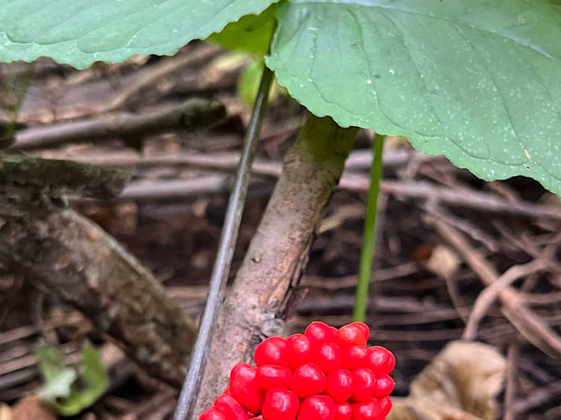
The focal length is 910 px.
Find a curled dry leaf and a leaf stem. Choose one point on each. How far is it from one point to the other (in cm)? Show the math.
Curled dry leaf: at (452, 398), depth ~ 31.2 cm
Leaf stem: at (369, 231), depth ~ 26.8 cm
Gap in the image plane ~ 6.6 cm
Depth gap = 31.2 - 26.8 = 4.4 cm
Distance = sqrt(gap in the image plane**2 + depth gap**2) = sqrt(6.6**2 + 4.4**2) = 7.9 cm
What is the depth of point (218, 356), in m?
0.218
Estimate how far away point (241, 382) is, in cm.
18.0
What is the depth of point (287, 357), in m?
0.182
